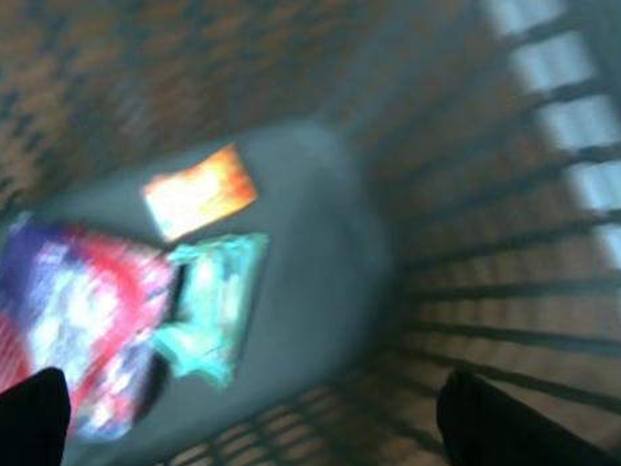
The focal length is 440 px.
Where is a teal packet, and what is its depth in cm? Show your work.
Location: (198, 339)
Edges: (186, 374), (221, 238)
Size in pixels = √((221 − 186)² + (374 − 238)²) = 140 px
True size ≈ 11.8 cm
Depth = focal length × true size / size in pixels = 440 × 11.8 / 140 = 37.1 cm
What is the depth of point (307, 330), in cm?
38.7
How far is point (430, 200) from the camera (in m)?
0.34
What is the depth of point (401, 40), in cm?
29.7
